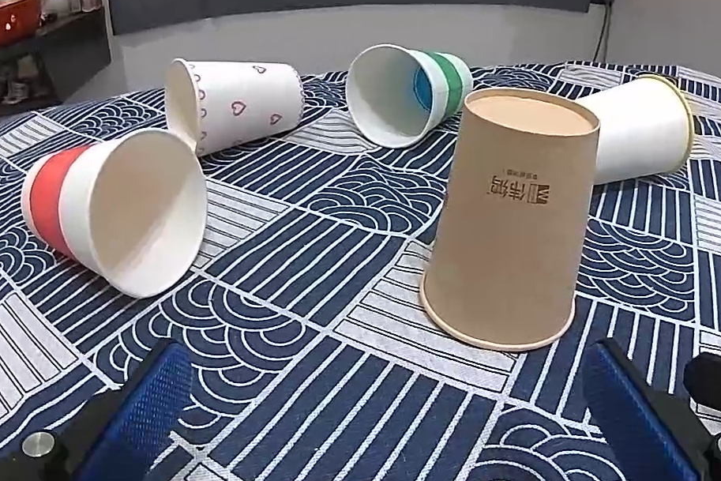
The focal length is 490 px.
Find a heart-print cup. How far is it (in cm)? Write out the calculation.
Position in the image: (236, 115)
Edge pixels: (232, 147), (236, 61)
Apparent span = √((236 − 232)² + (147 − 61)²) = 86 px
Physical span ≈ 6.0 cm
Distance from the camera = focal length × physical span / apparent span = 490 × 6.0 / 86 = 34.2 cm
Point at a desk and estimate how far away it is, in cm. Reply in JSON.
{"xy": [307, 451], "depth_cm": 14.3}
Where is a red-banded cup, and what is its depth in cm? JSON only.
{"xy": [118, 222], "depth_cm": 19.0}
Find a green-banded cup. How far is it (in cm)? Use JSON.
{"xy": [410, 95], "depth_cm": 36.1}
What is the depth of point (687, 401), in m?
0.15
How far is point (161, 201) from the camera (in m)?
0.22
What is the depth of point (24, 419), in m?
0.14
